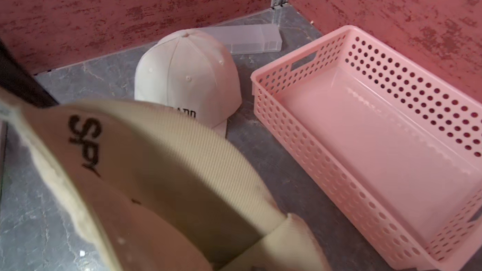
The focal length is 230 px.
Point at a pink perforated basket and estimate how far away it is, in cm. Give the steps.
Location: (422, 164)
Edge pixels: (333, 201), (435, 75)
Size in pixels = √((435 - 333)² + (201 - 75)²) = 162 px
Physical size ≈ 26.1 cm
Depth = focal length × physical size / size in pixels = 230 × 26.1 / 162 = 37.1 cm
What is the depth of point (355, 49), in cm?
46.6
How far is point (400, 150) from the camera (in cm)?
39.8
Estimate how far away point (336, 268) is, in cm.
31.2
